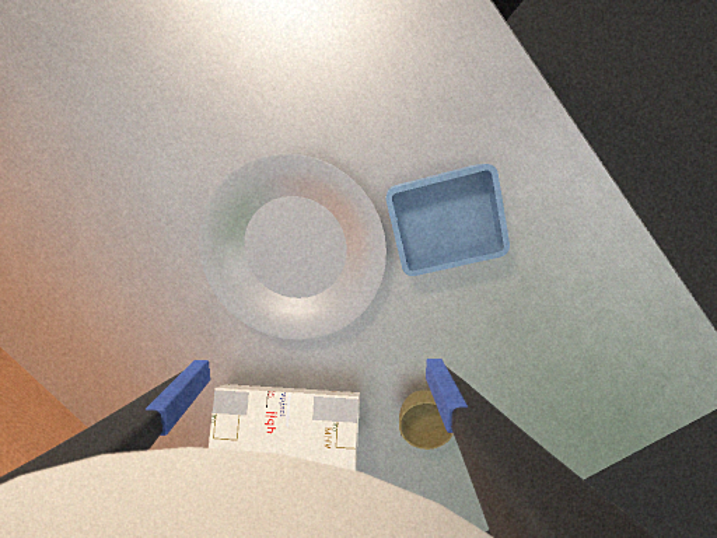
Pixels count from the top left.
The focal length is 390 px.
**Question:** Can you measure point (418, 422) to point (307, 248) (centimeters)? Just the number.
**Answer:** 25.4

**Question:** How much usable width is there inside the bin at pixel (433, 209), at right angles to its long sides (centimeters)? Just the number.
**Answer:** 8.2

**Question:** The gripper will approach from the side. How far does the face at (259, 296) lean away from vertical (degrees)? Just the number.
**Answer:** 68

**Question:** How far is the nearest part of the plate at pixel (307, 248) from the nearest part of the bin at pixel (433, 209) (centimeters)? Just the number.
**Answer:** 1.0

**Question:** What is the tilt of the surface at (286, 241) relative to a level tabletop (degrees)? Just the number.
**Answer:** 0

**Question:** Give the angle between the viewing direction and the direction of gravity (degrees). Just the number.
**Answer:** 16

